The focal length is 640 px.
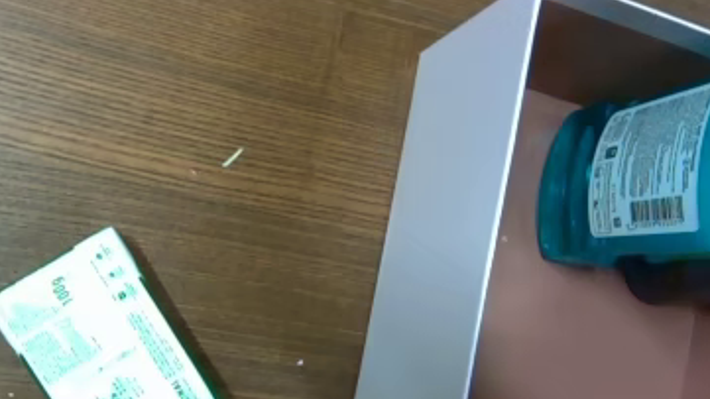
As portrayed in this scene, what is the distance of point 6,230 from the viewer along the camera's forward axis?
249 mm

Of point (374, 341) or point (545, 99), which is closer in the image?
point (374, 341)

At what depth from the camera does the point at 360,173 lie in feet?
1.009

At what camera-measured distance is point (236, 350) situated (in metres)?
0.278

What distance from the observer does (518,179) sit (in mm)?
336

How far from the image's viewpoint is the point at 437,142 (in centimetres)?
27.9

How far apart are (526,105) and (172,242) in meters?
0.191

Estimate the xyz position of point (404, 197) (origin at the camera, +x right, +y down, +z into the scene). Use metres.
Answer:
(0.021, 0.000, 0.297)

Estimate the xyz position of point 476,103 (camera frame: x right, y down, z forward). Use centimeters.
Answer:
(4.5, -3.6, 25.4)

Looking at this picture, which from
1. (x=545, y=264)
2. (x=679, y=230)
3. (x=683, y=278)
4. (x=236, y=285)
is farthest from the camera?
(x=545, y=264)

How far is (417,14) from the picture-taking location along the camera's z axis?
1.072 feet

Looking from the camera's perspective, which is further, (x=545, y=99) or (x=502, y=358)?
(x=545, y=99)

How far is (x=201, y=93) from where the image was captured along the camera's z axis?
28.5 centimetres

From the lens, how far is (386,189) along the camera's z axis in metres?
0.311

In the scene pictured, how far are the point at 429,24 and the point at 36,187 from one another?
0.657ft

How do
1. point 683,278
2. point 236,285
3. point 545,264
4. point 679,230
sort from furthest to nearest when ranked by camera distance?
point 545,264 > point 683,278 > point 236,285 > point 679,230

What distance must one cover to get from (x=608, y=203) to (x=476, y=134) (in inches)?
3.18

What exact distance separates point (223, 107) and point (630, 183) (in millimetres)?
176

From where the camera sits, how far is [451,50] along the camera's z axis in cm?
29.0

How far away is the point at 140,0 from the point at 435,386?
204 millimetres

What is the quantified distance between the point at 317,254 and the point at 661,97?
0.523 ft

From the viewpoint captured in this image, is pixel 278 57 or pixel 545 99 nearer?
pixel 278 57

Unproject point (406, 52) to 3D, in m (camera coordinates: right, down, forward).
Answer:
(0.023, -0.071, 0.322)
